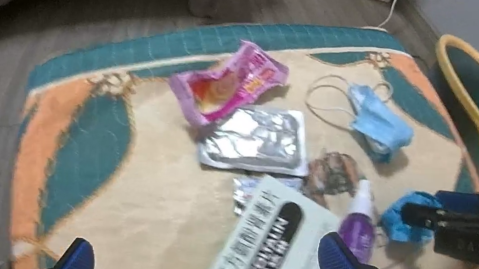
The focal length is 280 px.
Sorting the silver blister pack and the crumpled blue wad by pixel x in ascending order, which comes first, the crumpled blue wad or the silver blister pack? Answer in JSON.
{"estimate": "the silver blister pack"}

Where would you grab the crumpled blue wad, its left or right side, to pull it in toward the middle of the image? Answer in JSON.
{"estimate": "left"}

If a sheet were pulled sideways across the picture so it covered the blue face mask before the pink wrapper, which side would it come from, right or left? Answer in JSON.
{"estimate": "right"}

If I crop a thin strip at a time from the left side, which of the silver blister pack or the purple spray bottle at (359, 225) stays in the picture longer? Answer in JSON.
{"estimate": "the purple spray bottle"}

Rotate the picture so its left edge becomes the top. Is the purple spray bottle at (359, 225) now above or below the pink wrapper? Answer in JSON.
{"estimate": "below"}

